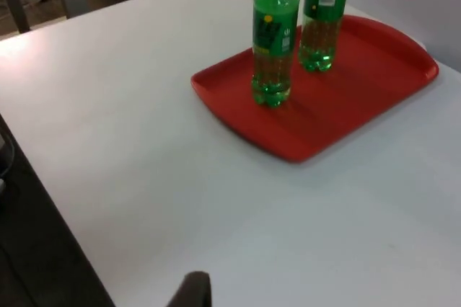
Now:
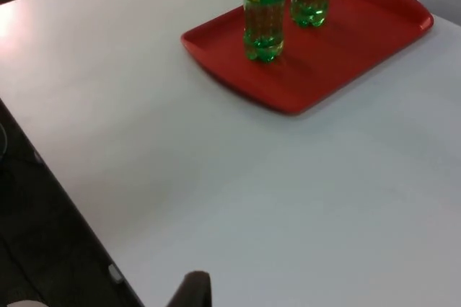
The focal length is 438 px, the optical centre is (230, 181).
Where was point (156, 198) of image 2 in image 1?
[161, 246]
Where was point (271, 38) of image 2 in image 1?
[279, 84]
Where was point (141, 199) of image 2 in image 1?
[146, 247]
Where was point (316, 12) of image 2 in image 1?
[323, 58]
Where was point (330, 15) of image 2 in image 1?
[336, 60]
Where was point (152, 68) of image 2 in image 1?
[162, 109]
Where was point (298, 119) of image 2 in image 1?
[302, 168]
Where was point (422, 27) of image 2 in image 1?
[427, 76]
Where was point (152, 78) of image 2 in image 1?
[161, 120]
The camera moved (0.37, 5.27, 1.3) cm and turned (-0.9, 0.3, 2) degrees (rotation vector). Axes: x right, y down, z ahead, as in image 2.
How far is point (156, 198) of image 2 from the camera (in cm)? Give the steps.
Match in image 1: (161, 246)
Lens distortion: small
With the camera's turn undone = (161, 246) rotated by (0.9, -0.3, -2) degrees = (161, 241)
Parallax in y = 241 − 198 = 43 px
Pixels from centre = 241 − 181 = 60 px
Depth = (focal length × move down − pixels from centre × move ahead) / parallax = (438 × 5.27 − 60 × 1.3) / 43 = (2308.26 − 78) / 43 = 2230.26 / 43 = 51.9 cm
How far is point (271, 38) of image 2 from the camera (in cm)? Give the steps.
Match in image 1: (279, 84)
Lens distortion: small
With the camera's turn undone = (279, 84) rotated by (0.9, -0.3, -2) degrees = (273, 75)
Parallax in y = 75 − 38 = 37 px
Pixels from centre = 75 − 181 = -106 px
Depth = (focal length × move down − pixels from centre × move ahead) / parallax = (438 × 5.27 − (-106) × 1.3) / 37 = (2308.26 − (-137.8)) / 37 = 2446.06 / 37 = 66.1 cm
